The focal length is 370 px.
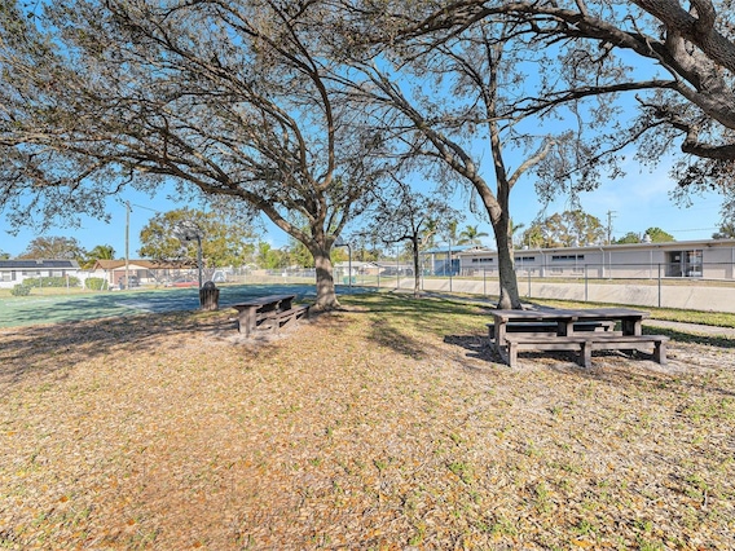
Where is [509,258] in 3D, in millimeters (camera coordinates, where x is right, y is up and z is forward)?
(3959, 489, 10259)

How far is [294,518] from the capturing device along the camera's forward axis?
2461 mm

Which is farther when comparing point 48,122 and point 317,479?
point 48,122

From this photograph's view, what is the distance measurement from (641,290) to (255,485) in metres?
17.3

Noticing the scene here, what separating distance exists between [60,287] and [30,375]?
33.8 m

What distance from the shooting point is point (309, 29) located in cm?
669

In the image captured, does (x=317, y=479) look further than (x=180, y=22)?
No

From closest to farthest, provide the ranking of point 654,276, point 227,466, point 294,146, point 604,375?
1. point 227,466
2. point 604,375
3. point 294,146
4. point 654,276

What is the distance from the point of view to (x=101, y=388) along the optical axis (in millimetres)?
5140

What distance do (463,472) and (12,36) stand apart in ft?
26.9

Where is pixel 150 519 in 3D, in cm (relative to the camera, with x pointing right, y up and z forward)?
(-144, -163, 251)

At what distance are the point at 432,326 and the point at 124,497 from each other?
6.95 m

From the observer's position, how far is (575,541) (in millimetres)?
2117

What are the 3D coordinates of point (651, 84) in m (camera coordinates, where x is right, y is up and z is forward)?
(5.22, 3.51, 6.70)

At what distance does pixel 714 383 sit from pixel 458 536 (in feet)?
14.8

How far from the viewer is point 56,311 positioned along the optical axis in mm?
15225

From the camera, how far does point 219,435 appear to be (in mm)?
3686

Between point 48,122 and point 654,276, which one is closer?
point 48,122

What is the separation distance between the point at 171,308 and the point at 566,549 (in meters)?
15.7

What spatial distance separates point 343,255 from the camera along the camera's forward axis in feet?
226

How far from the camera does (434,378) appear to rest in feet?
16.7

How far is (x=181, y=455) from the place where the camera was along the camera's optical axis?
10.9 feet

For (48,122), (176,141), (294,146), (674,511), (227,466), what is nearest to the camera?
(674,511)
